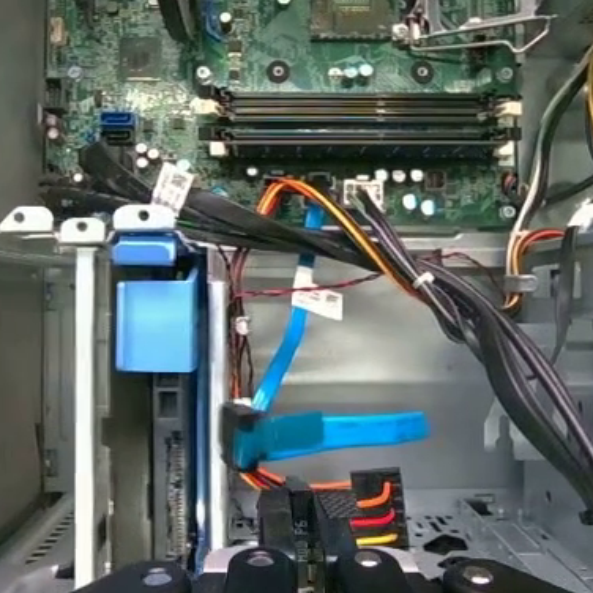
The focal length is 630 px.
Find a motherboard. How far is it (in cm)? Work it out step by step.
Position in the image: (232, 30)
Opposite edges: (48, 61), (516, 61)
Apparent size = 516 − 48 = 468 px
Actual size ≈ 24.1 cm
Distance = focal length × actual size ÷ apparent size = 630 × 24.1 ÷ 468 = 32.4 cm
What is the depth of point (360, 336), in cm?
33.7
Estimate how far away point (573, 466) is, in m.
0.207
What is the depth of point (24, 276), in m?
0.298
